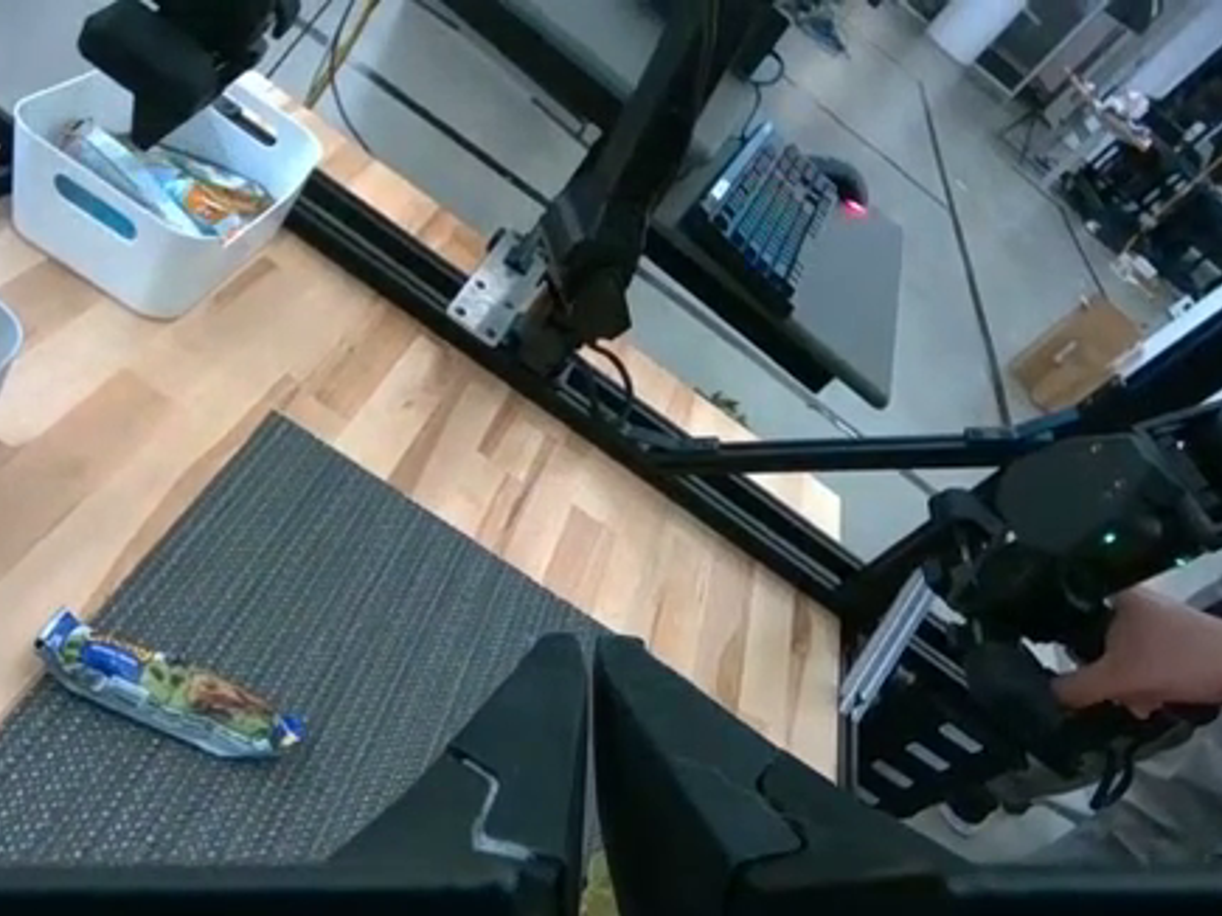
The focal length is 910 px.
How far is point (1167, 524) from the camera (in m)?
0.404
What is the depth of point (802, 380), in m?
1.015
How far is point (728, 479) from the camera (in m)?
0.805
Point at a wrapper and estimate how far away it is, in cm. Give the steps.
Location: (169, 692)
Edge pixels: (38, 635), (289, 747)
Size in the image = √((289 - 38)² + (747 - 635)²) = 275 px
Actual size ≈ 13.1 cm
Depth = focal length · actual size / size in the image = 910 · 13.1 / 275 = 43.3 cm
